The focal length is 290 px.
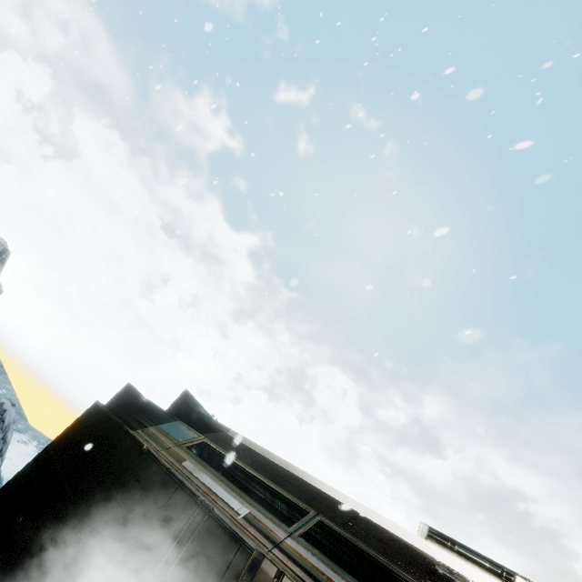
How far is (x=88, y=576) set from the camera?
4633 millimetres

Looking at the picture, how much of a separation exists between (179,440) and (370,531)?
470 centimetres

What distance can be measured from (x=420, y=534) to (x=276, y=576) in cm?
609

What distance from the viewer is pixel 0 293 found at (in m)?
11.0

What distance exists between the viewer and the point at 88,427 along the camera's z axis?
7.85 m

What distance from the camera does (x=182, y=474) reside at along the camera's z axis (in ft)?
19.2

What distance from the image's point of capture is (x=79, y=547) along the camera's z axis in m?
5.11

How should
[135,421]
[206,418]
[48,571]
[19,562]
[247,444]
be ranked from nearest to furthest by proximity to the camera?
1. [48,571]
2. [19,562]
3. [135,421]
4. [247,444]
5. [206,418]

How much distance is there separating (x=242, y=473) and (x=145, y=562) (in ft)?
22.7

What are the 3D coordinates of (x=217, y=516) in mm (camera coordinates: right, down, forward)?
(-1155, 3550, 4590)

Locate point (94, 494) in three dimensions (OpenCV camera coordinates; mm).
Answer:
(-4020, 4150, 5941)

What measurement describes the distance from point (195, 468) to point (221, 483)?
0.75 m

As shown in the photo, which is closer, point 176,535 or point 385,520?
point 176,535

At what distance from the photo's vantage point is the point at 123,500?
5.54 m

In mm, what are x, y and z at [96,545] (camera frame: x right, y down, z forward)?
(-3346, 4381, 5016)

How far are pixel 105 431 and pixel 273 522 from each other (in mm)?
5167

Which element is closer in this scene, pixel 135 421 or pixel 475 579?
pixel 475 579

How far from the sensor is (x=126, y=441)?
22.4 feet

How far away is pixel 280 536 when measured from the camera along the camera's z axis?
450cm

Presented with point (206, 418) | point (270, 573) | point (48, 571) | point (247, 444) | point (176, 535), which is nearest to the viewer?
point (270, 573)

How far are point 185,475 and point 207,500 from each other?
39.1 inches

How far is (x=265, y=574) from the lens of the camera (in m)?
3.95

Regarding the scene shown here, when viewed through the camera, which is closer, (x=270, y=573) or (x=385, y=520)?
(x=270, y=573)
